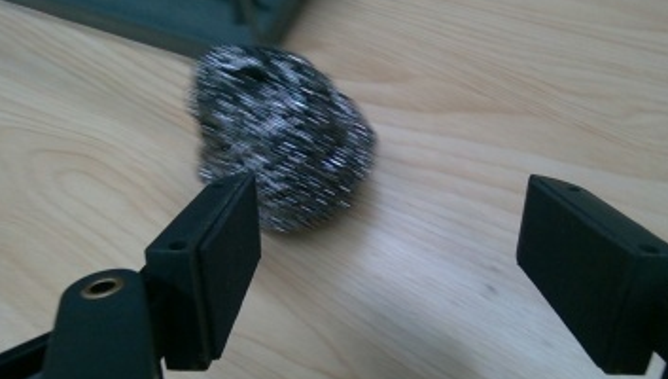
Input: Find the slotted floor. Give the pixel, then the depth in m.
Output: I can't see the slotted floor here.
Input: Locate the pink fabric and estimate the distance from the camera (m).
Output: No pink fabric in view, so I can't say.
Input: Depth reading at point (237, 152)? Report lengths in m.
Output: 0.140 m
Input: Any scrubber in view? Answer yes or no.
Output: yes
